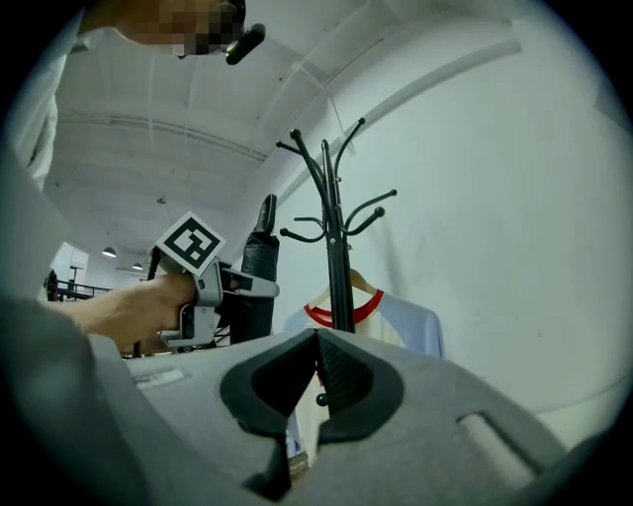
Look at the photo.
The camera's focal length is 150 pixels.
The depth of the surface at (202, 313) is 160 mm.
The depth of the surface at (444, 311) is 377 mm.
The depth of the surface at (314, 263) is 967 mm.
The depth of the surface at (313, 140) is 1221 mm.
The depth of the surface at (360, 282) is 381 mm.
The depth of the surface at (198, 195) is 3007 mm.
